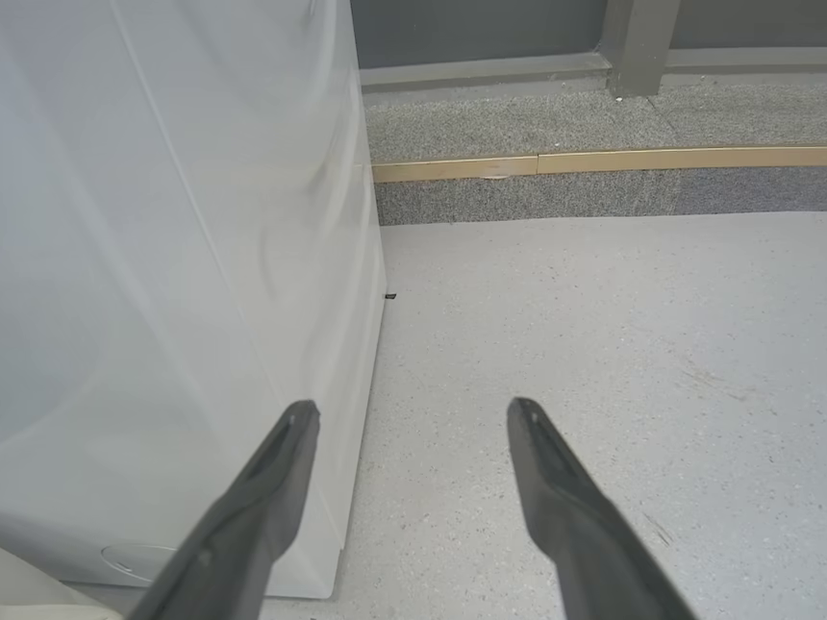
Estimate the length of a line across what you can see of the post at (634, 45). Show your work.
Physical size ≈ 12.2 cm
Endpoints: (601, 40), (667, 51)
Apparent size = sqrt((667 - 601)^2 + (51 - 40)^2) = 67 px
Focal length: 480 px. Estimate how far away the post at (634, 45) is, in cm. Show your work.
Distance from the camera = focal length * physical size / apparent size = 480 * 12.2 / 67 = 87.4 cm
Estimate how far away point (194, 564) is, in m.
0.066
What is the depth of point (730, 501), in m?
0.452
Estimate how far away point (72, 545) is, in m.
0.317
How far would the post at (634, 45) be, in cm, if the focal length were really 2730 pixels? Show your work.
Distance from the camera = focal length * physical size / apparent size = 2730 * 12.2 / 67 = 497.1 cm
